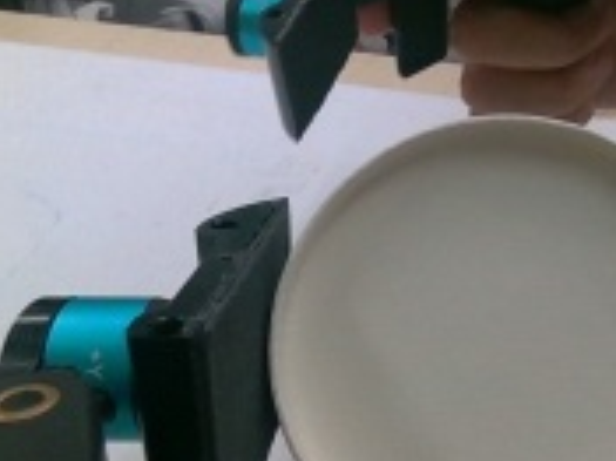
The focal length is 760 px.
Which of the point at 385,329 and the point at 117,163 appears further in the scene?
the point at 117,163

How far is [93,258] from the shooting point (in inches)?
14.56

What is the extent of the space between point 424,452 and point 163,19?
1.919 meters

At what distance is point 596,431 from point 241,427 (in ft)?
0.128

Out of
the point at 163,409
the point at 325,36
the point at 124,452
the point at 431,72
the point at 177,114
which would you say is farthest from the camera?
the point at 431,72

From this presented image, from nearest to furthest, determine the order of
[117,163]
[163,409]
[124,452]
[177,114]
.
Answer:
1. [163,409]
2. [124,452]
3. [117,163]
4. [177,114]

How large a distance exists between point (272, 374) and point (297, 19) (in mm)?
93

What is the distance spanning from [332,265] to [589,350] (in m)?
0.031

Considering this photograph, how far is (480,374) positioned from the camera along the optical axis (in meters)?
0.084

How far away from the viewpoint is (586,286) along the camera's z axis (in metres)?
0.083

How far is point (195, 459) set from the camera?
7.5 centimetres

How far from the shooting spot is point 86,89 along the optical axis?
21.19 inches

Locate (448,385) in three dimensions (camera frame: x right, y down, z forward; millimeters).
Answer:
(16, 18, 84)

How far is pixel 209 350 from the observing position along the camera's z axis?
0.074 m

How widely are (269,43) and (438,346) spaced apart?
0.094m

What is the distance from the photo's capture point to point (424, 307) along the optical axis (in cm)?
8.7

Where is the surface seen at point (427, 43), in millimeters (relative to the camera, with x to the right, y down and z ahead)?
(35, -54, 218)

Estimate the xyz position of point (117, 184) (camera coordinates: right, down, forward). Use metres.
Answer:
(-0.099, -0.024, 0.430)

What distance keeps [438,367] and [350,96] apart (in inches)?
18.56

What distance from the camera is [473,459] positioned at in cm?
8.2

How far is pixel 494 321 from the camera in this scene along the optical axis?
0.085 meters

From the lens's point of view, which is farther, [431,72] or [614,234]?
[431,72]
